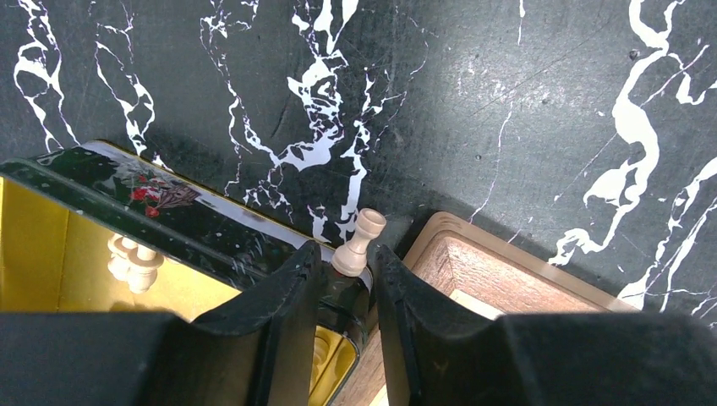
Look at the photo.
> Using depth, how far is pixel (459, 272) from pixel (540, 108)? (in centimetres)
Approximately 7.7 centimetres.
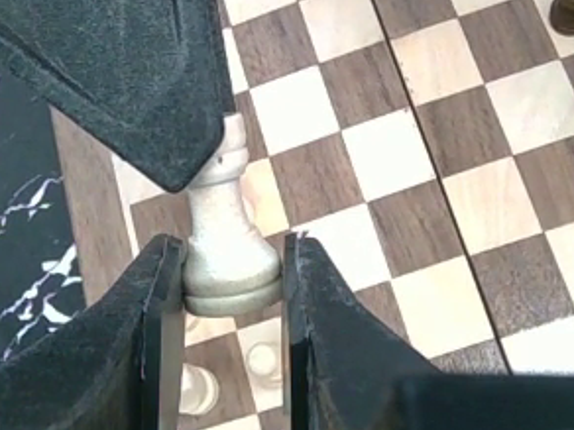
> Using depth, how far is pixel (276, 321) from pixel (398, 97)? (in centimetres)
Approximately 9.7 centimetres.
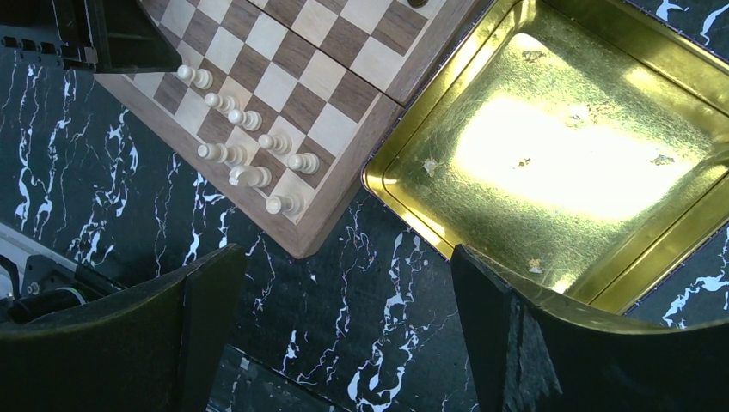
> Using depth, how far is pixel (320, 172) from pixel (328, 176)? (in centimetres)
Approximately 0.8 centimetres.
